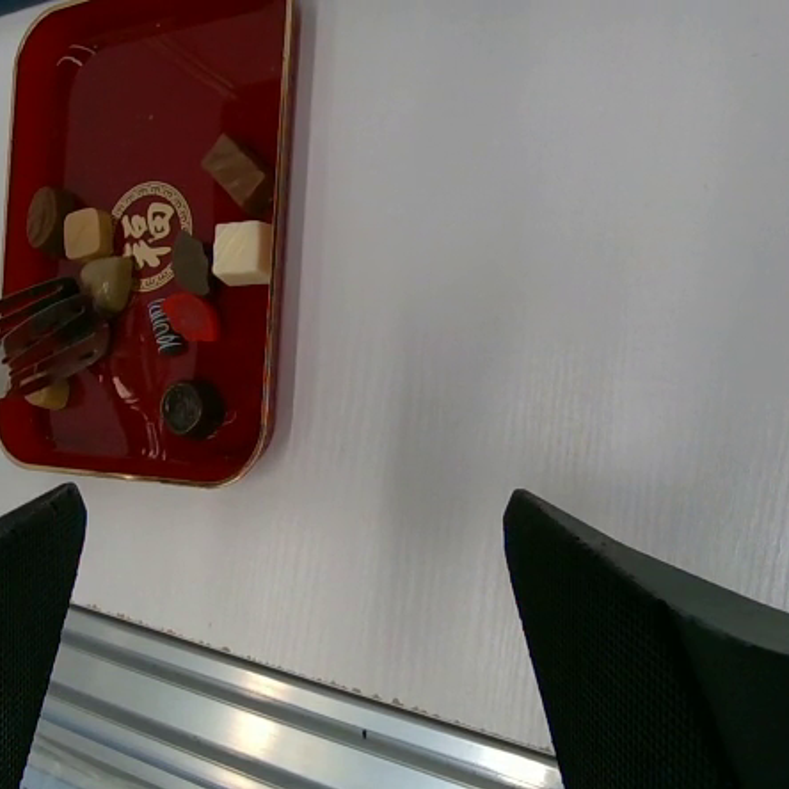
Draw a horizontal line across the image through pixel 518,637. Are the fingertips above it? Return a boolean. true
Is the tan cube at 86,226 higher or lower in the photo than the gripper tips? higher
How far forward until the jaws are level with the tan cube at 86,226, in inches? 8.7
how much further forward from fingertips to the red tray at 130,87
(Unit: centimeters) 28.1
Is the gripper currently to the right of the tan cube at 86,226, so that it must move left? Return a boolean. true
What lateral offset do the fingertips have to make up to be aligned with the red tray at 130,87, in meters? left 0.089
